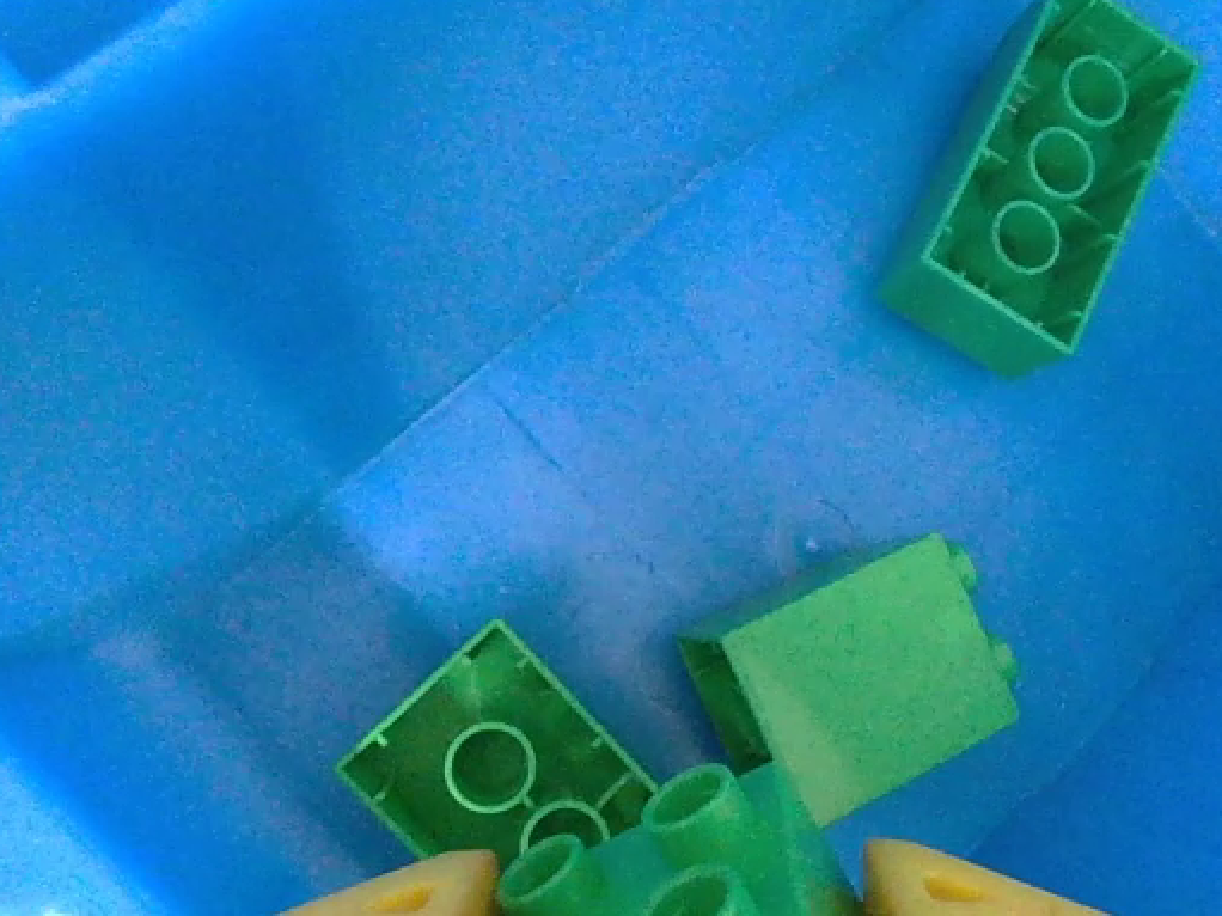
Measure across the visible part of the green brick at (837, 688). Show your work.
Physical size ≈ 4.6 cm
Edge pixels: (722, 742), (978, 623)
Size in pixels = √((978 − 722)² + (742 − 623)²) = 282 px
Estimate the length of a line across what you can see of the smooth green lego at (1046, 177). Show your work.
Physical size ≈ 3.3 cm
Edge pixels: (958, 135), (1131, 218)
Size in pixels = √((1131 − 958)² + (218 − 135)²) = 192 px
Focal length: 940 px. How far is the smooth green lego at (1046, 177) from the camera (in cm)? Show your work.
Depth = focal length × physical size ÷ size in pixels = 940 × 3.3 ÷ 192 = 16.2 cm
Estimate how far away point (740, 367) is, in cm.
17.0
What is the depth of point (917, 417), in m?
0.176
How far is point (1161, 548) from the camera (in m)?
0.184
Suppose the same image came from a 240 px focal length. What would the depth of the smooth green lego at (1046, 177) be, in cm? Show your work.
Depth = focal length × physical size ÷ size in pixels = 240 × 3.3 ÷ 192 = 4.1 cm
